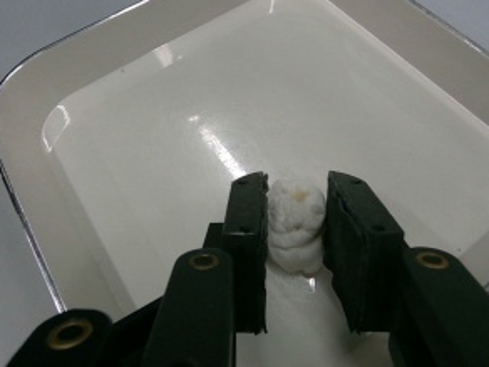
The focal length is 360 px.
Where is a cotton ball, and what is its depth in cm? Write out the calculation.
Location: (297, 200)
Opposite edges: (296, 181), (296, 272)
Size in the image = 272 - 181 = 91 px
Actual size ≈ 2.4 cm
Distance from the camera = focal length × actual size / size in the image = 360 × 2.4 / 91 = 9.5 cm
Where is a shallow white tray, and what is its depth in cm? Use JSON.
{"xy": [293, 77], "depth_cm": 14.3}
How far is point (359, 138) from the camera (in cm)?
12.8
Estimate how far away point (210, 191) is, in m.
0.121
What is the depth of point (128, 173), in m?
0.126
